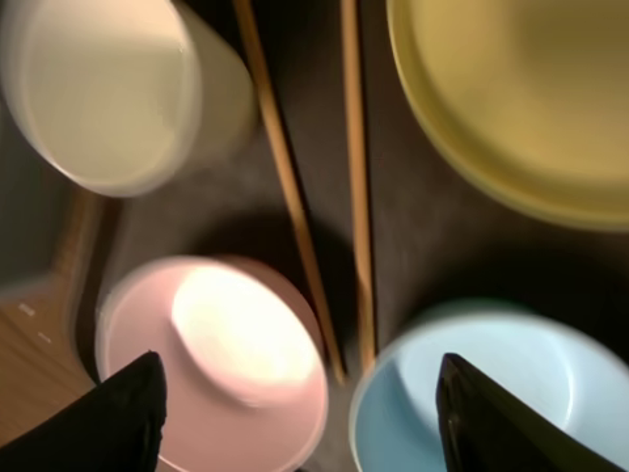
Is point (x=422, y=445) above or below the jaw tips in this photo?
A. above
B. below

B

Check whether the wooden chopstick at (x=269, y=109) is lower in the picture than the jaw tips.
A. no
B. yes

A

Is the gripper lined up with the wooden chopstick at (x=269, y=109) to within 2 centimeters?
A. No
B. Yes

A

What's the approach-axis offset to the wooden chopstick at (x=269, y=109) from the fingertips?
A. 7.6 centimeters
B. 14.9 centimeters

B

